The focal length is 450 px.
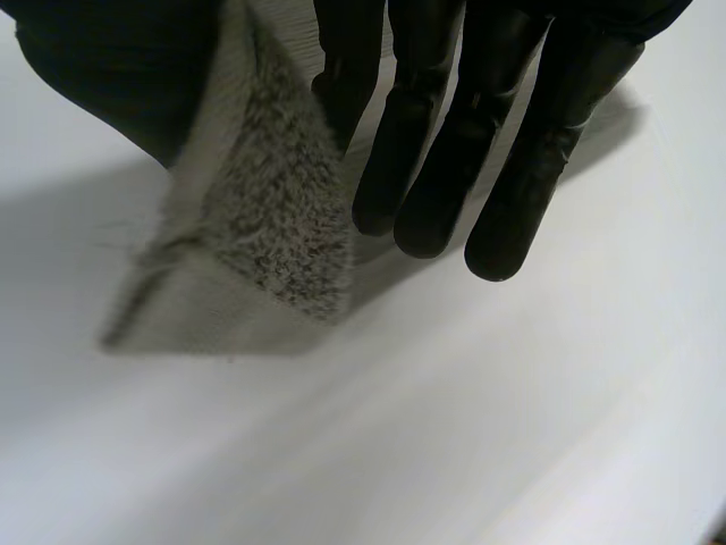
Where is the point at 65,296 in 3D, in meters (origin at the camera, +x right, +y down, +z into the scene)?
(-0.108, 0.010, 0.162)

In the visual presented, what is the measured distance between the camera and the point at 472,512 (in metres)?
0.23

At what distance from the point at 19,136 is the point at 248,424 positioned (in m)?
0.14

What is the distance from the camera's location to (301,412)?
0.641 ft

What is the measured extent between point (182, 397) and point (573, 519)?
22.9 centimetres

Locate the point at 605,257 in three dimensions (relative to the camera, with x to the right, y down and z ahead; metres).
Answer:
(0.156, -0.007, 0.282)

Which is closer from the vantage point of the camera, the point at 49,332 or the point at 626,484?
the point at 49,332

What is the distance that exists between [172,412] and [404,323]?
0.11 metres

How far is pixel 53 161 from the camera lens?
0.531 feet

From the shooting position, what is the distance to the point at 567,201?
0.27 meters

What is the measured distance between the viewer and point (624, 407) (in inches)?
10.93

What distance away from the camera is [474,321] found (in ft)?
0.76

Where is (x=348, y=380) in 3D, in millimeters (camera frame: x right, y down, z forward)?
(-5, 51, 204)

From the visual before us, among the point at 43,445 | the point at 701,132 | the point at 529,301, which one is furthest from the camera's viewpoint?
the point at 701,132

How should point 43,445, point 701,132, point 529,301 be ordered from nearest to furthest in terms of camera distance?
1. point 43,445
2. point 529,301
3. point 701,132

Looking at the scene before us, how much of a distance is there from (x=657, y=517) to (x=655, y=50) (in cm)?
32.6

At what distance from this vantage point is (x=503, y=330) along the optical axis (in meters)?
0.24

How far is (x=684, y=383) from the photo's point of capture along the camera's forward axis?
0.31 meters

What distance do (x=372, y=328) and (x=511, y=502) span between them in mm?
128

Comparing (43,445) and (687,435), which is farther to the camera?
(687,435)

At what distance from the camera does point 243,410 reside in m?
0.19

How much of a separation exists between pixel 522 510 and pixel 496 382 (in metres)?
0.07

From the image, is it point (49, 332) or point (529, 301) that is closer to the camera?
point (49, 332)
